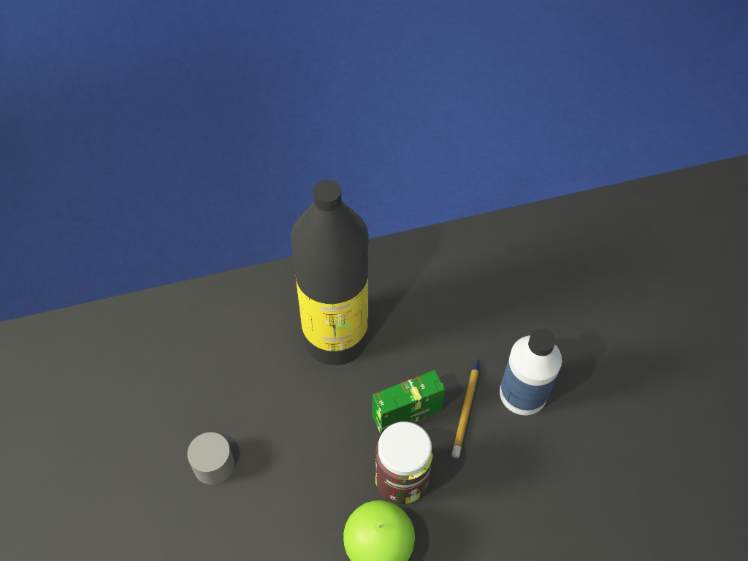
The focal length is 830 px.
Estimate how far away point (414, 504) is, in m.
1.009
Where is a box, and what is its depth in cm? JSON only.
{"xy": [408, 401], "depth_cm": 101.3}
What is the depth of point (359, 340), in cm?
108.8
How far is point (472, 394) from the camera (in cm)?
108.2
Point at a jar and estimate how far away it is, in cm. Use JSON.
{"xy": [403, 462], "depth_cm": 92.4}
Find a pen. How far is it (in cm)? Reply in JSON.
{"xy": [465, 411], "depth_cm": 106.7}
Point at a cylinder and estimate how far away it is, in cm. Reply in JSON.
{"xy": [210, 458], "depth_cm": 99.3}
